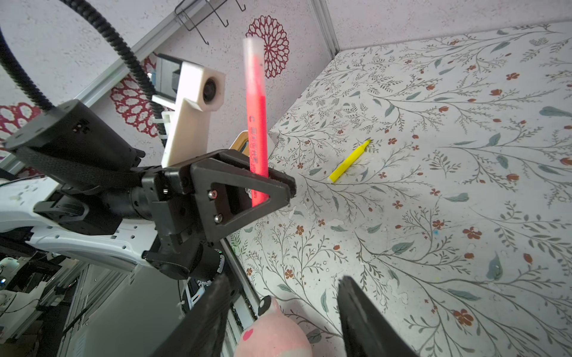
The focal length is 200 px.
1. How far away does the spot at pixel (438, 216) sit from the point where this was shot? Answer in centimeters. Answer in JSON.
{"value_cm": 28.7}
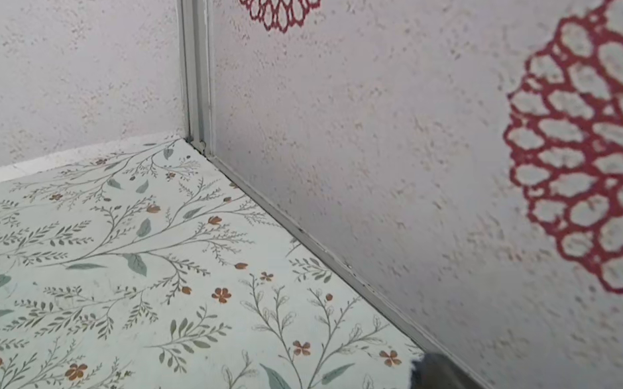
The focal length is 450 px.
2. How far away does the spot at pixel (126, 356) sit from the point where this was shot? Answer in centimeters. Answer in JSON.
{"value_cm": 32.9}
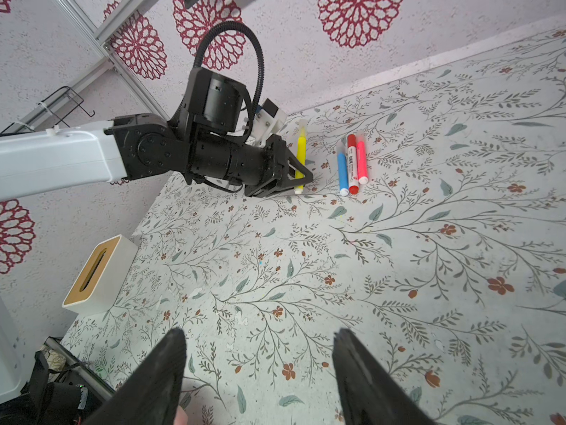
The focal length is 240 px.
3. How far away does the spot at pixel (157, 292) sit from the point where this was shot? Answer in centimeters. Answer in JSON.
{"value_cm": 50.5}
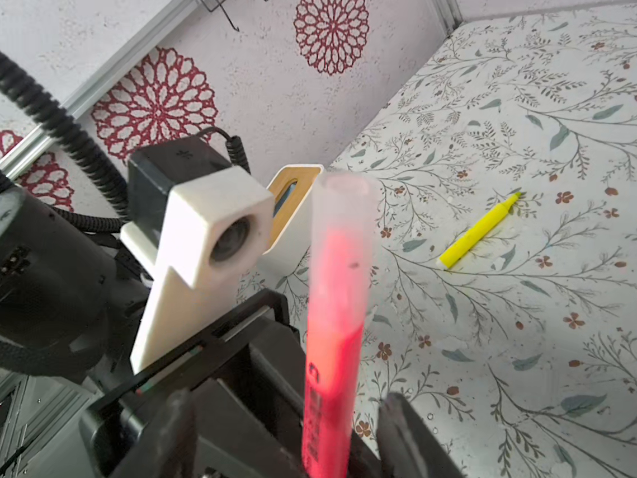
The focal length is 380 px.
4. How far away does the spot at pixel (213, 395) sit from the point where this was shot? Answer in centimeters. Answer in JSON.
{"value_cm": 13.9}
